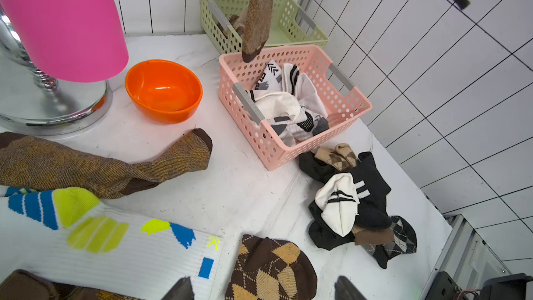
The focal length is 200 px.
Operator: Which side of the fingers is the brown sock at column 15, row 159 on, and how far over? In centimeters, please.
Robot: That's 26.5 cm to the left.
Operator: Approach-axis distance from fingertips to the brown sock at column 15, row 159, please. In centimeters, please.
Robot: 14.4 cm or so.
